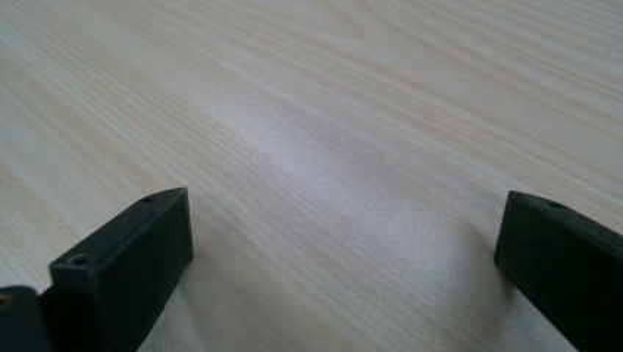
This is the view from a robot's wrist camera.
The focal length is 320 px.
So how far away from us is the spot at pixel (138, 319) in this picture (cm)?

Roughly 6.0 cm.

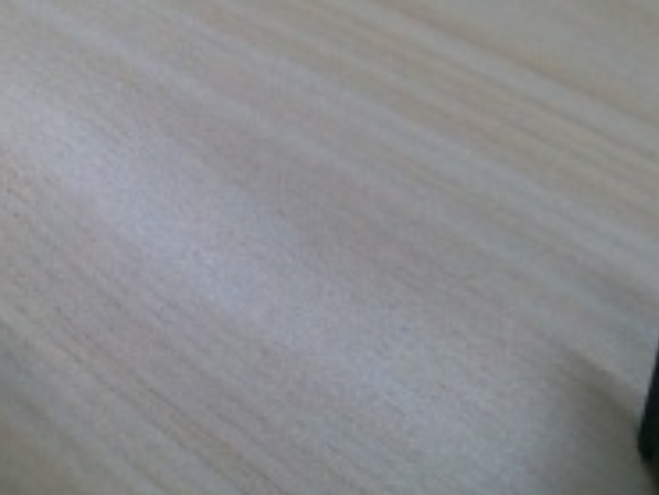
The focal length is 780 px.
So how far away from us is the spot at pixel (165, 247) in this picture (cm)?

Roughly 10.7 cm.

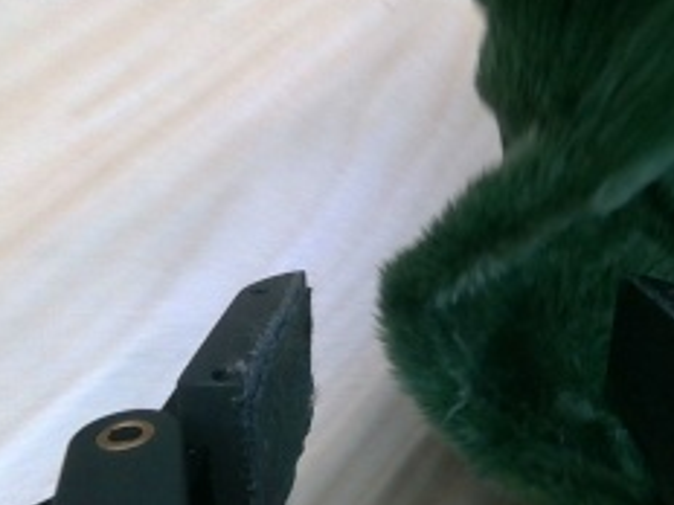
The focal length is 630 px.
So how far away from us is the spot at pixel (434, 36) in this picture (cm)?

Roughly 21.3 cm.

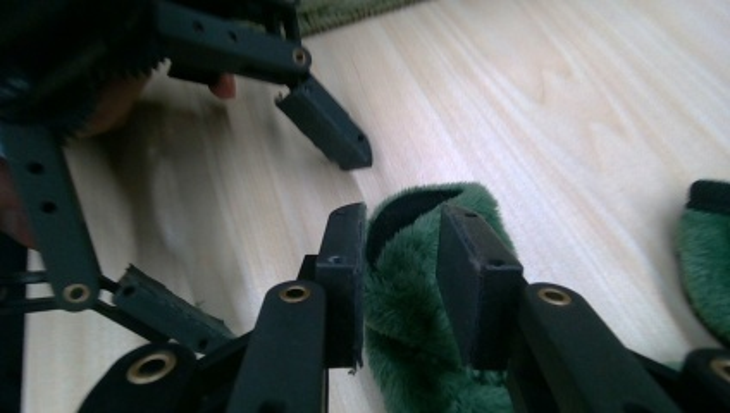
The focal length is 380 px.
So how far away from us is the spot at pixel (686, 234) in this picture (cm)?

Roughly 13.1 cm.

